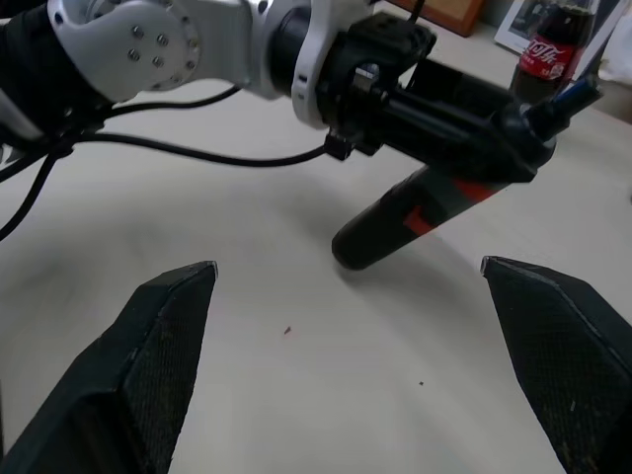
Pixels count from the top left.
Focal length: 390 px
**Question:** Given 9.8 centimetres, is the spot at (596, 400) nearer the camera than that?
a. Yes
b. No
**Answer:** a.

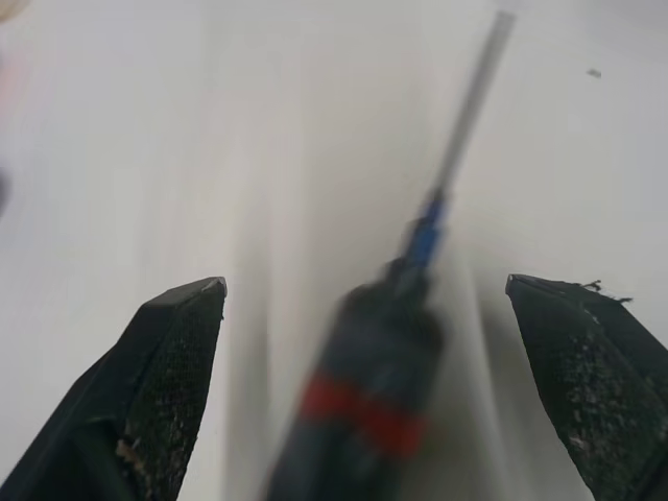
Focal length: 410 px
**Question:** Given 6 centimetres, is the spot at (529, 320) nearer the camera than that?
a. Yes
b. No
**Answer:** b.

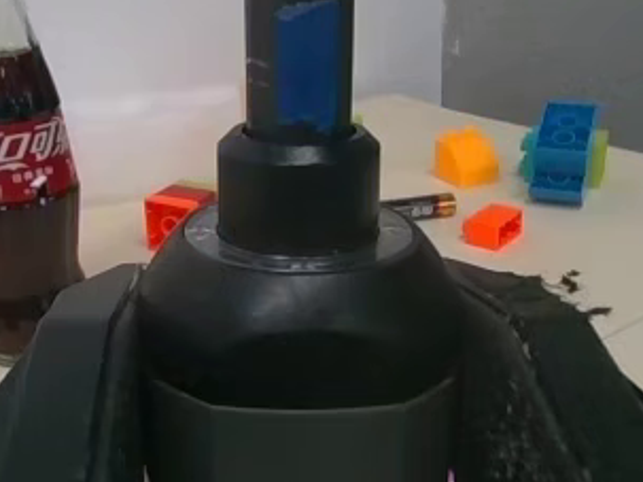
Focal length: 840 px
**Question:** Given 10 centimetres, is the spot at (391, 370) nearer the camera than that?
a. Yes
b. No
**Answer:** a.

